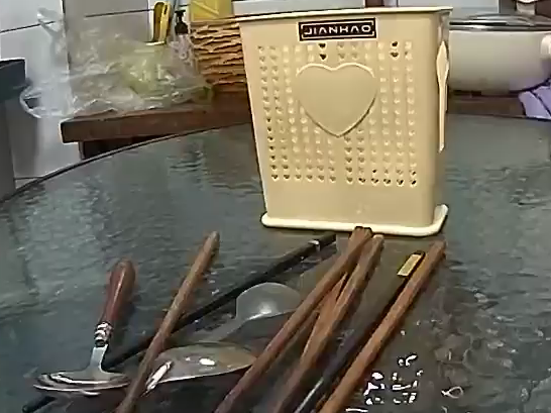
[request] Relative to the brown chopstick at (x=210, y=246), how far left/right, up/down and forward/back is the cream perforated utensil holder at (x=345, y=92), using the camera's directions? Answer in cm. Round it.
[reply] Right by 9 centimeters, up by 10 centimeters, back by 1 centimeter
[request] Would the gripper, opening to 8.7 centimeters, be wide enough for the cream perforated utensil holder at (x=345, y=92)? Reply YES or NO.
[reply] NO
